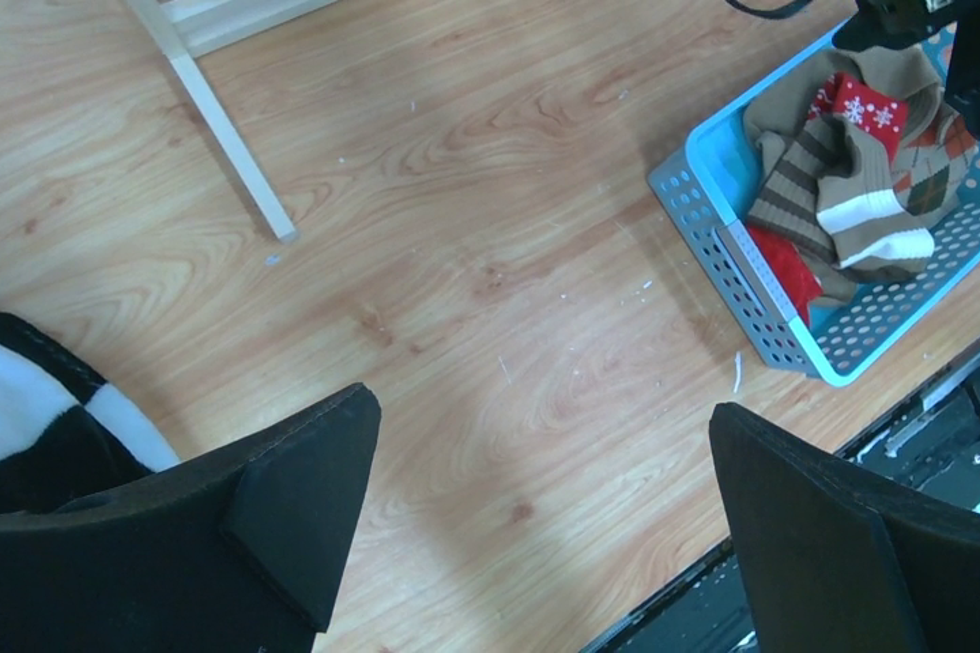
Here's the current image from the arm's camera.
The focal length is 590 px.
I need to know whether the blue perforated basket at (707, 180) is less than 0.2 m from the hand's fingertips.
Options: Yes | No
No
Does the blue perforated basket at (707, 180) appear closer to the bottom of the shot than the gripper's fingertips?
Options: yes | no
no
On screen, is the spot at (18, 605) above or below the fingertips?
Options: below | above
below
